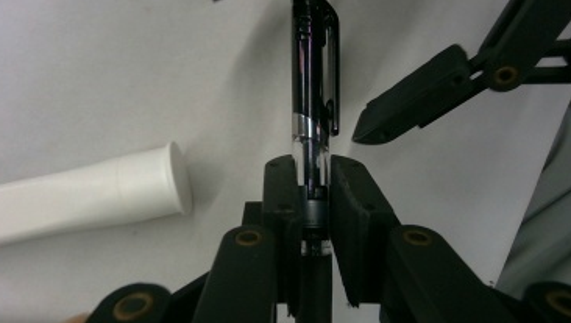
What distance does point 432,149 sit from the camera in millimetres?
153

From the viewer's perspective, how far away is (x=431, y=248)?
2.53 inches

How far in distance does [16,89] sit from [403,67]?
165 millimetres

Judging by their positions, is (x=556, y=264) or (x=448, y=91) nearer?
(x=448, y=91)

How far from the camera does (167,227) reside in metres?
0.14

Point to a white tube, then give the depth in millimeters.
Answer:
(70, 200), 112 millimeters

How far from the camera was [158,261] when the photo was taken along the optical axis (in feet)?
0.44

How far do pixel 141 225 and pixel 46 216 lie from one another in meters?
0.03

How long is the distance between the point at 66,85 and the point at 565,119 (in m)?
0.23

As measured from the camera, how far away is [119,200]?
0.11m

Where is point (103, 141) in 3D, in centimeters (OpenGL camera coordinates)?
(-7.4, 0.8, -13.8)

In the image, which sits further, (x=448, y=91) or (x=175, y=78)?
(x=175, y=78)

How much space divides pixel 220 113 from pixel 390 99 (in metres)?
0.07

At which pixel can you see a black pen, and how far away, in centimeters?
(312, 91), 9.2 centimeters

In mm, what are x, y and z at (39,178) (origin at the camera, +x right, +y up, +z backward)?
(-84, -6, -114)

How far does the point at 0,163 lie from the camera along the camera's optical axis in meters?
0.13

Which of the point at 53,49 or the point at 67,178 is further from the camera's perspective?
the point at 53,49

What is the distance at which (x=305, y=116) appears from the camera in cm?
9.1

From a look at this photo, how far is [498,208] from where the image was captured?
0.15 m
